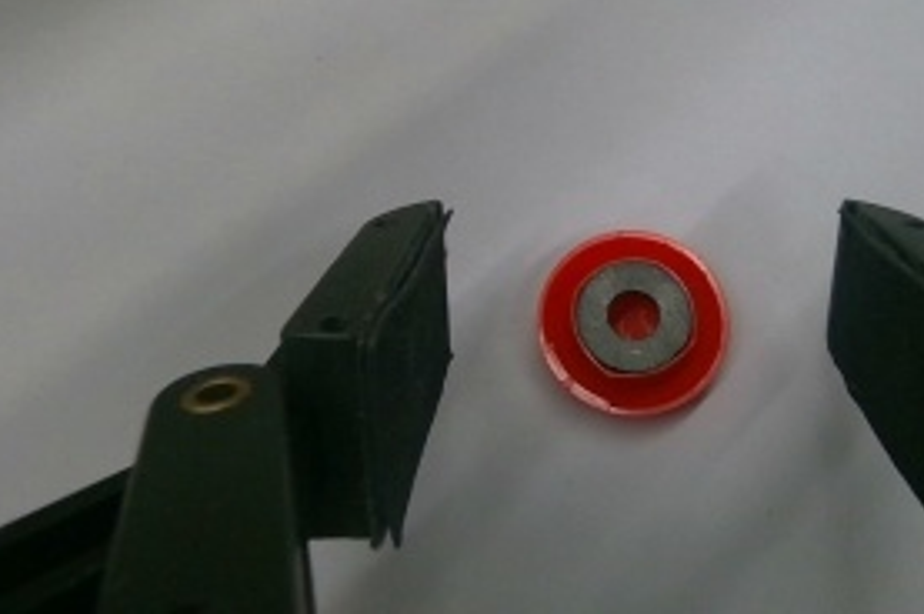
Operator: Which way should the gripper drift, right or left, to bump into the red wheel?
[A] left [B] right
Robot: B
Operator: Which way should I slide the picture under the crop box to centre the red disc, left or right?
[A] left [B] right
Robot: A
